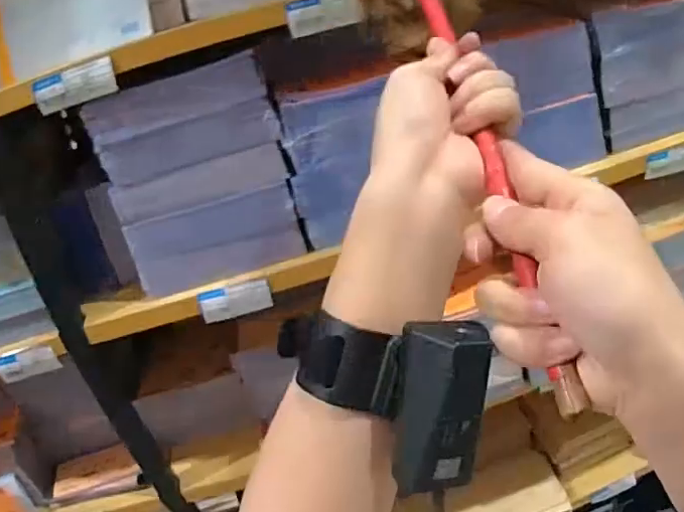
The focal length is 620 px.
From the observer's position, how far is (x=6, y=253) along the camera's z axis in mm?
637

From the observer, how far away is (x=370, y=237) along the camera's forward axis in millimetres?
267

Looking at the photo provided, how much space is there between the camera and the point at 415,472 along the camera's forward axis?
23.7 cm

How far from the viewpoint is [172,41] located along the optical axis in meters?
0.561

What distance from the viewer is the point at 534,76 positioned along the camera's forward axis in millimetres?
927

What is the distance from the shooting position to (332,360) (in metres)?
0.260

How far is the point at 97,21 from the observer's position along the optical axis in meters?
0.583

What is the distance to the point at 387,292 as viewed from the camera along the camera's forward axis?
0.863 feet
